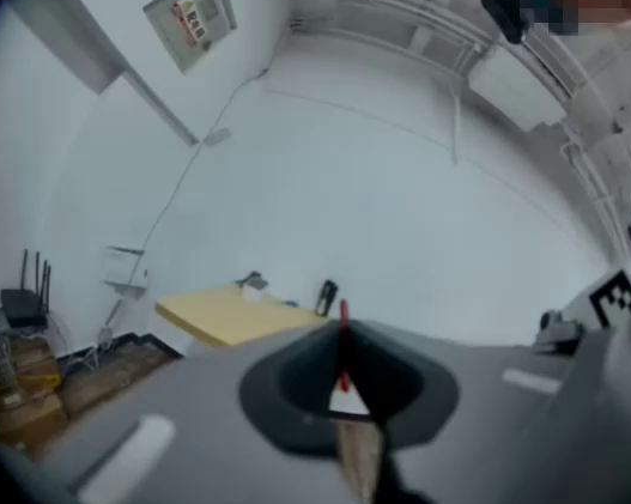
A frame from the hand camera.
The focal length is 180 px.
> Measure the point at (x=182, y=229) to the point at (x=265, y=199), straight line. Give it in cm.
59.2 cm
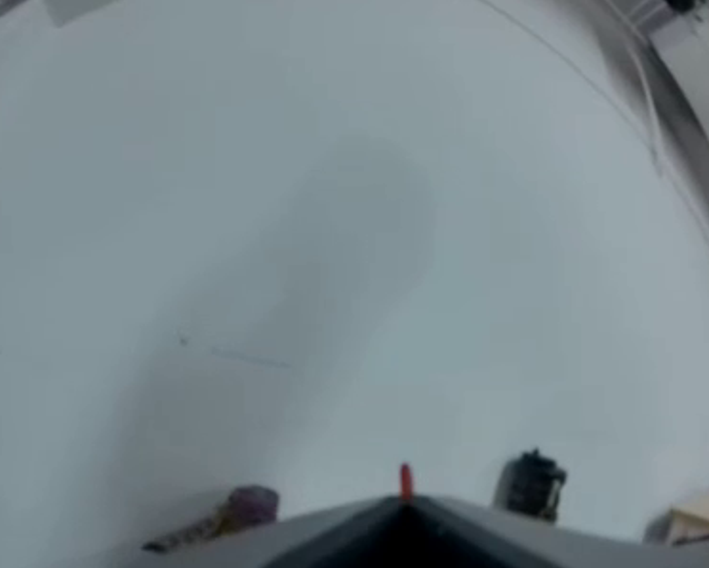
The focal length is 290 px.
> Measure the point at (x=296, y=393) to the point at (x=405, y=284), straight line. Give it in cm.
20.2 cm
